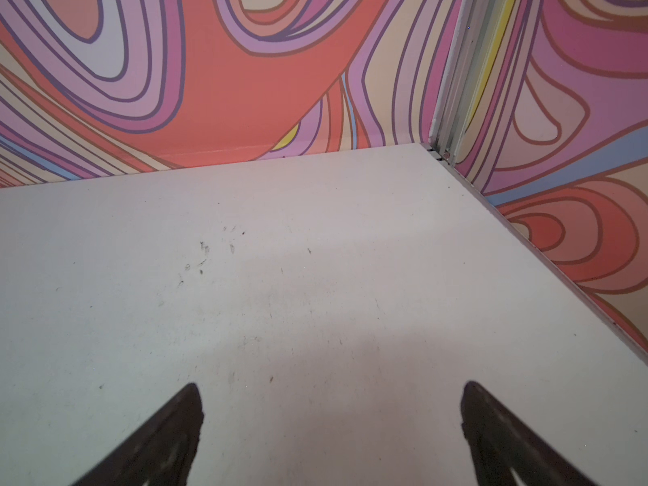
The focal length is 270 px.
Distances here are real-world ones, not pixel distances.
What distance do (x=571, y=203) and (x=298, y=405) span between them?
31.6 centimetres

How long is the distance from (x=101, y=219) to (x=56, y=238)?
0.040m

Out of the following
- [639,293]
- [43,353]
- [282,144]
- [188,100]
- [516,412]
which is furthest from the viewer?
[282,144]

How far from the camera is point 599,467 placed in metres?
0.143

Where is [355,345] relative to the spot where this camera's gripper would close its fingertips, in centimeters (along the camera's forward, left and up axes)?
(9.7, -2.2, -1.8)

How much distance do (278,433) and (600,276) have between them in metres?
0.315

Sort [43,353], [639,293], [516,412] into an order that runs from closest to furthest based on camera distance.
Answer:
[516,412] → [43,353] → [639,293]

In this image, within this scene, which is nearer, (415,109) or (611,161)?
(611,161)

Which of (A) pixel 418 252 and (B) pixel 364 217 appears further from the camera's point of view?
(B) pixel 364 217

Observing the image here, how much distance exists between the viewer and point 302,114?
393 millimetres

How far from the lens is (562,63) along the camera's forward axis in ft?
0.867

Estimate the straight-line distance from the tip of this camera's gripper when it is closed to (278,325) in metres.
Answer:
0.115

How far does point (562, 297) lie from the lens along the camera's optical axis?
21.6cm

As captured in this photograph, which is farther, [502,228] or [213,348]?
[502,228]

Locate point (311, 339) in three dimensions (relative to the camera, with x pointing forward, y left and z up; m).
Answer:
(0.195, 0.009, -0.065)

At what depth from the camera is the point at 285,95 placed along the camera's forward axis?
0.374m

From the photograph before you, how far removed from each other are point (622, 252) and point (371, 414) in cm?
26.2

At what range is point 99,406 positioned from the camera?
0.548 feet

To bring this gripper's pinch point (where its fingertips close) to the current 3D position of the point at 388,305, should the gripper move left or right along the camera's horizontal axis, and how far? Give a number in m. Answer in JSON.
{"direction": "right", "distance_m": 0.051}

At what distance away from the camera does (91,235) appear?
0.276m

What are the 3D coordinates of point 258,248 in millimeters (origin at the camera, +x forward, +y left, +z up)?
(261, 63, -5)

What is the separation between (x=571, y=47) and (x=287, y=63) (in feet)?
0.989

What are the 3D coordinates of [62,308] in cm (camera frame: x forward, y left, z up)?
(21.7, 20.6, -4.8)

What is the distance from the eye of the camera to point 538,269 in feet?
0.774

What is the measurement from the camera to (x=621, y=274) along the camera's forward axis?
0.239 m

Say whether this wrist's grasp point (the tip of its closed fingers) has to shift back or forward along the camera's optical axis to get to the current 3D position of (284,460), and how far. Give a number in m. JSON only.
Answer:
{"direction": "forward", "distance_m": 0.052}

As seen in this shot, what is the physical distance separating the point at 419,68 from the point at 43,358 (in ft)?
1.602
